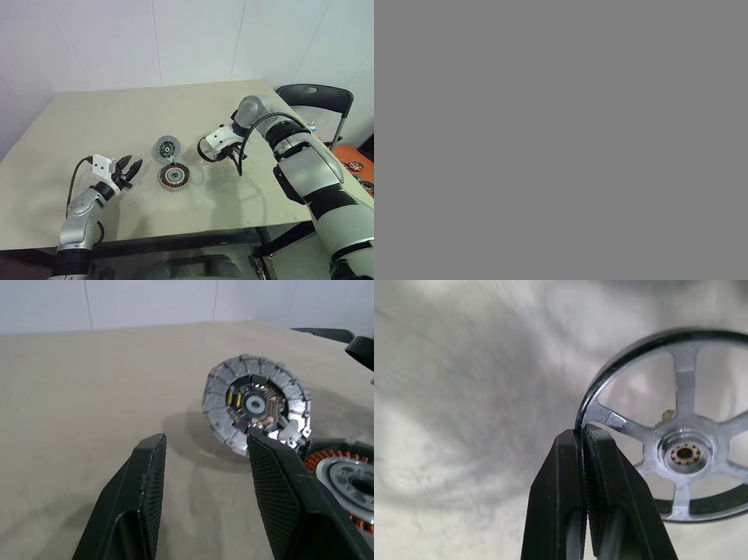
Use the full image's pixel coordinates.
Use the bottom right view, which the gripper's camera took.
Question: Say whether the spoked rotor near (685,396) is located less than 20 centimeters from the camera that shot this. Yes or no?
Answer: Yes.

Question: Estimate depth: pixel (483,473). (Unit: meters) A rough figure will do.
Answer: Approx. 0.18 meters.

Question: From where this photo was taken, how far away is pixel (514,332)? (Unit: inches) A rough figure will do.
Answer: Approx. 6 inches.

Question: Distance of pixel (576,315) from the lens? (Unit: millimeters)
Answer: Approx. 161 millimeters.

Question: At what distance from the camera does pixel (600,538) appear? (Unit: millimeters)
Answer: Approx. 64 millimeters.

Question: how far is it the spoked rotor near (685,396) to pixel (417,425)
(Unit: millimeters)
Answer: Approx. 174 millimeters.

